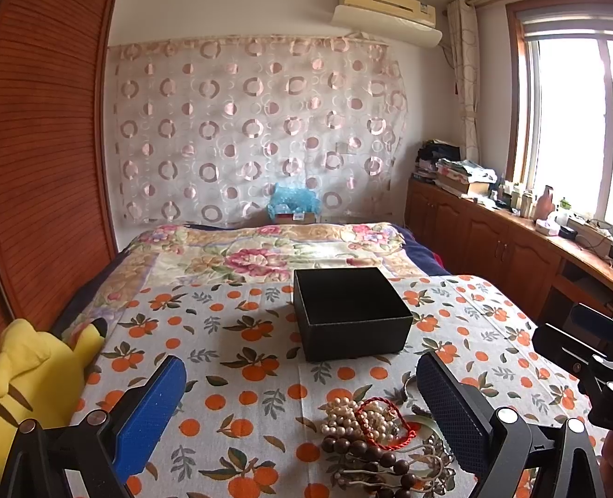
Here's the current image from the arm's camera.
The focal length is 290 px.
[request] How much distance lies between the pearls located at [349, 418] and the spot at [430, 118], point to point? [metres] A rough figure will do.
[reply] Around 2.5 metres
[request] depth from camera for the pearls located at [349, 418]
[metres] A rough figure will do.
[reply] Around 0.2 metres
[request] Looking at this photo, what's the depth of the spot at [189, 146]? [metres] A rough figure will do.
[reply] Around 1.9 metres
